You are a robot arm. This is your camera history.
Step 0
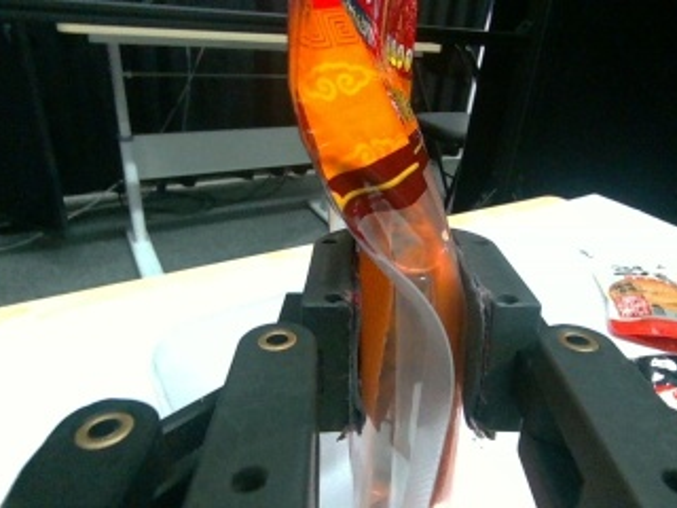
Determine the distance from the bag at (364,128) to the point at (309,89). 10mm.
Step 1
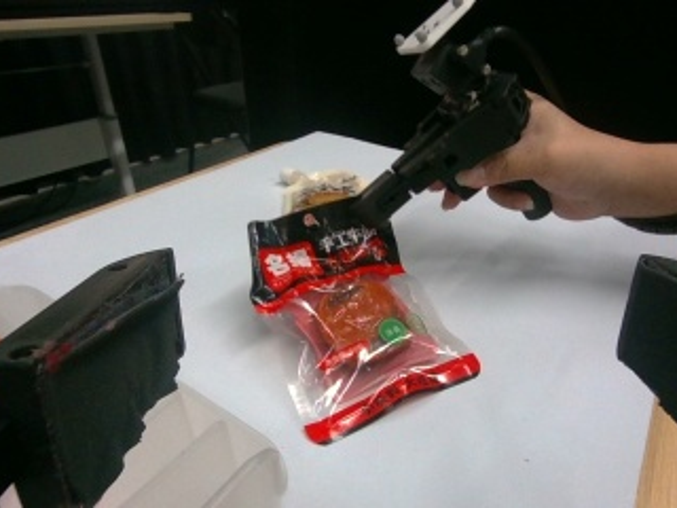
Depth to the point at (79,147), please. 1688mm.
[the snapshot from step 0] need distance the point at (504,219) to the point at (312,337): 513mm.
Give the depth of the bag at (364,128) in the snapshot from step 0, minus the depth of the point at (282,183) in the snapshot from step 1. -477mm.
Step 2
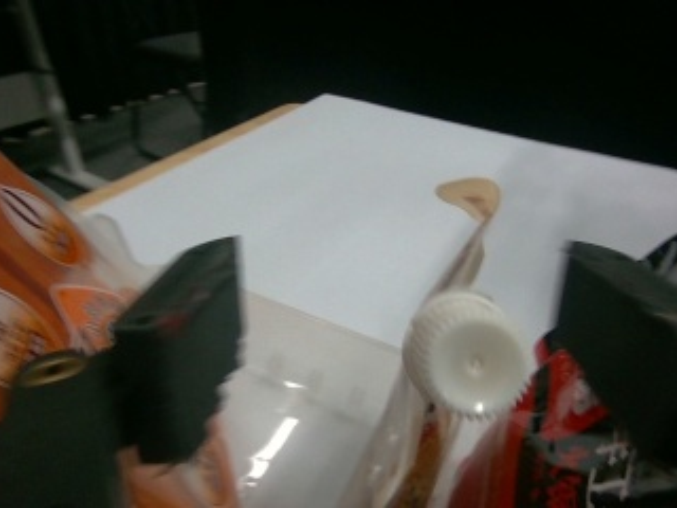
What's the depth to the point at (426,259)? 375mm.
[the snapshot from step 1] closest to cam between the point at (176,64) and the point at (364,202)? The point at (364,202).
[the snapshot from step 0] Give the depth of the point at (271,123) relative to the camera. 2016mm.
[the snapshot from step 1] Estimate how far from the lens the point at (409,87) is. 1291mm.
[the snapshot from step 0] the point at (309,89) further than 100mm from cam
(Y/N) N.
